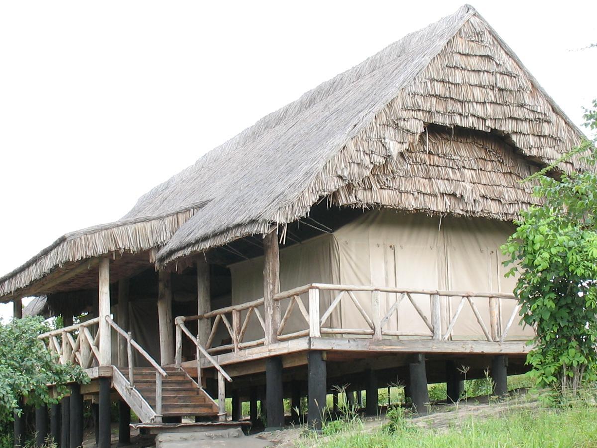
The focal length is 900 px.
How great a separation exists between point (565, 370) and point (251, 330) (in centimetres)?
563

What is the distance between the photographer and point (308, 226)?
13.3 meters

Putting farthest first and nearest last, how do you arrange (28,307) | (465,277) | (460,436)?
(28,307) → (465,277) → (460,436)

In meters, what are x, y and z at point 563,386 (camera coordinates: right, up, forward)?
(2.94, -1.80, 9.91)

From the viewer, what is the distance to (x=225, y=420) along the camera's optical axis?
12.0 metres

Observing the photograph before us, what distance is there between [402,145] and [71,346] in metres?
6.32

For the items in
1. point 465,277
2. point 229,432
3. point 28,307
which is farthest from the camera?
point 28,307

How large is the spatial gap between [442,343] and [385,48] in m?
6.26

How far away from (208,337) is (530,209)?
18.4 ft

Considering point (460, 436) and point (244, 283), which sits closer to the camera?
point (460, 436)

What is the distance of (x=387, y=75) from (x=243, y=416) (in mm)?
11277

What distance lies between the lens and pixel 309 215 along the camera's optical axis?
12.6 m

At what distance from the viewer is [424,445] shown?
8.38 meters

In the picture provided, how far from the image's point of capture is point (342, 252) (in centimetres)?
1276

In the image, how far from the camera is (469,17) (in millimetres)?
13547

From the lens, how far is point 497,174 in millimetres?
13719

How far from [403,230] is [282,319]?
2665 mm

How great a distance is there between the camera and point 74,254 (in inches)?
506

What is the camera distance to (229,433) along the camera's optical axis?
11367 millimetres

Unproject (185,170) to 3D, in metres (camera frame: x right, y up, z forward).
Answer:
(-2.75, 1.30, 21.75)

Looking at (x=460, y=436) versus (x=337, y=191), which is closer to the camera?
(x=460, y=436)

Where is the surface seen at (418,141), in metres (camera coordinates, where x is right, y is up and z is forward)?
(1.76, 1.21, 13.12)

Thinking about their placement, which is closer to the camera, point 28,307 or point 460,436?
point 460,436
